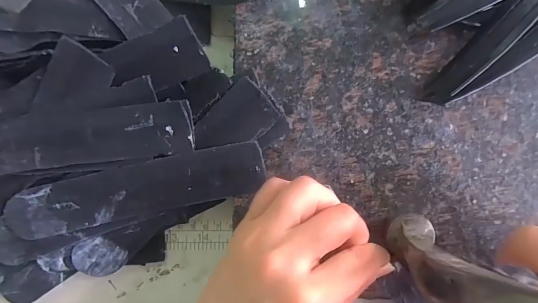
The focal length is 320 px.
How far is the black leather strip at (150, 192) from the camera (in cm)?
22.5
